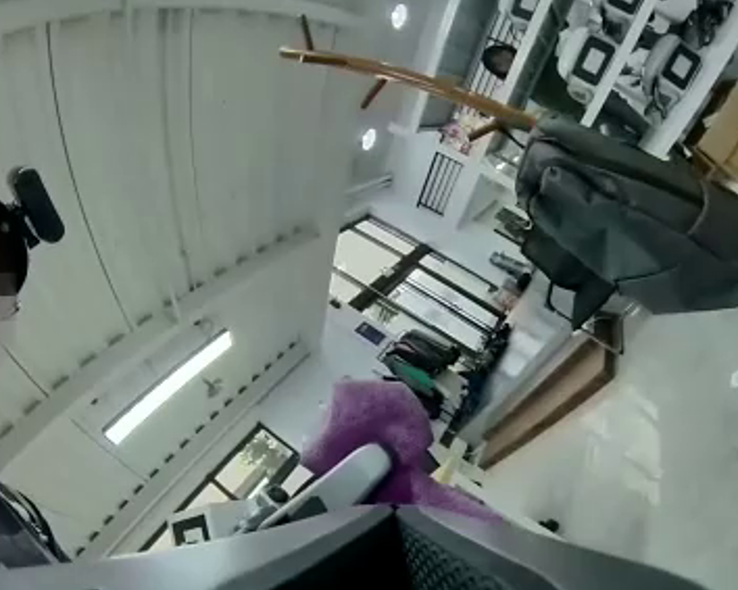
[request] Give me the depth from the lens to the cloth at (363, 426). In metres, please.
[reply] 0.20
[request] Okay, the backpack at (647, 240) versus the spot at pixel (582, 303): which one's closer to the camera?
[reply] backpack at (647, 240)
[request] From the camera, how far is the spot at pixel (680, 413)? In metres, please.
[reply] 0.93
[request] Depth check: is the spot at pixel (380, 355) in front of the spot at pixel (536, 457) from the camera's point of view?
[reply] no
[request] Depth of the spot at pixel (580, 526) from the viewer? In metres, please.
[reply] 1.07
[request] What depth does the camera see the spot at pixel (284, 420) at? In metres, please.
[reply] 3.78
